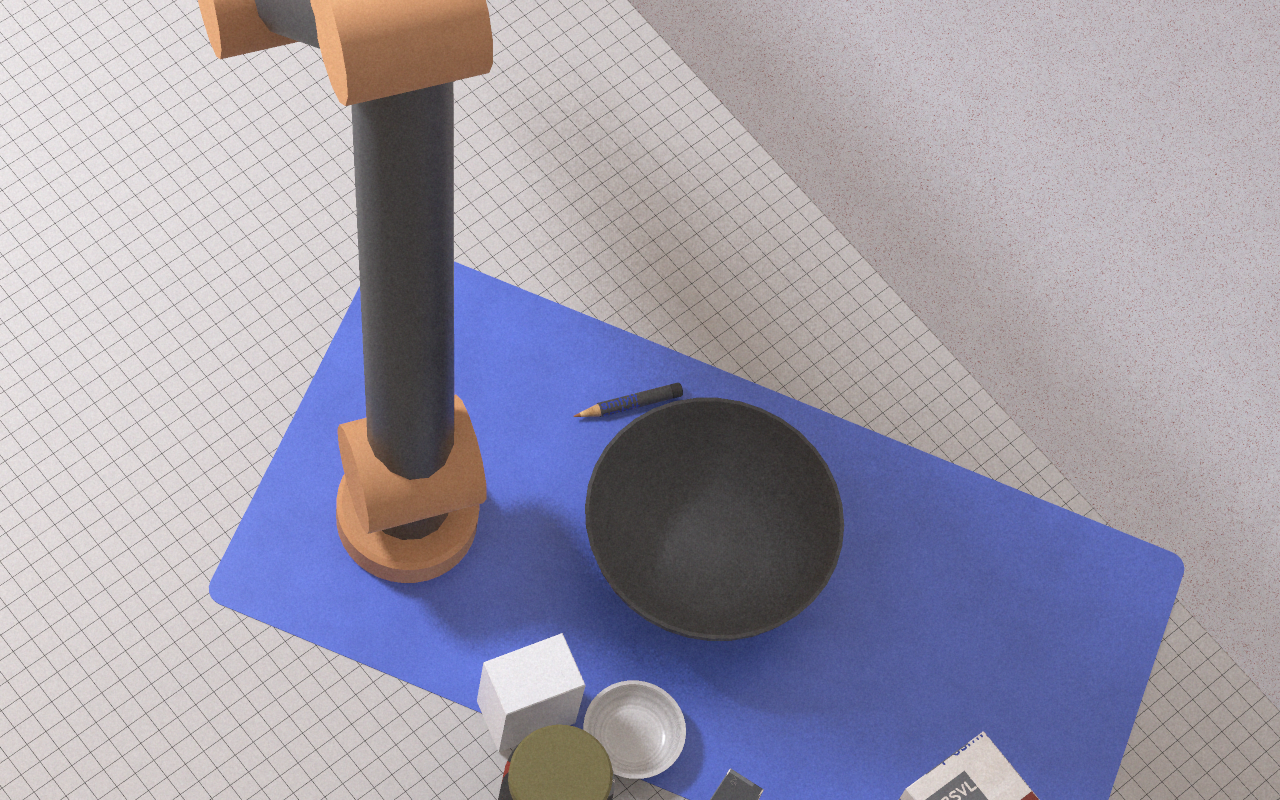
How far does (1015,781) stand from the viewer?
1.953m

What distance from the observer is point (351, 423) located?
207.5cm

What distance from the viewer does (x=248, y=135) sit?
7.595 ft

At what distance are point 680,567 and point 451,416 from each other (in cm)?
26.3

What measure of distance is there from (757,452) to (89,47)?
0.650 metres

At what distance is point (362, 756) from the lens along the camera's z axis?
6.901 ft

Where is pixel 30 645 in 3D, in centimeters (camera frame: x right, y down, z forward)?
(-45.3, 18.3, 211.2)

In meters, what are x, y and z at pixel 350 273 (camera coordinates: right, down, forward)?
(-0.232, -0.101, 2.272)

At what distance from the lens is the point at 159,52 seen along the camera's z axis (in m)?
2.339

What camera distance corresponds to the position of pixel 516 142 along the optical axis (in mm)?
2339

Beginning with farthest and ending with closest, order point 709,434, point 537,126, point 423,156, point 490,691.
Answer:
point 537,126 → point 709,434 → point 490,691 → point 423,156

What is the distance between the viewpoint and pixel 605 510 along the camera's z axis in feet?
7.111

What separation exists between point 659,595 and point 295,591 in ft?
0.909

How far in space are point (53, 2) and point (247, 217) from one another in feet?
0.843

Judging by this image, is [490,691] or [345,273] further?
[345,273]

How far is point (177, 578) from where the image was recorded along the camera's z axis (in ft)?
7.043

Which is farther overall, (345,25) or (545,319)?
(545,319)
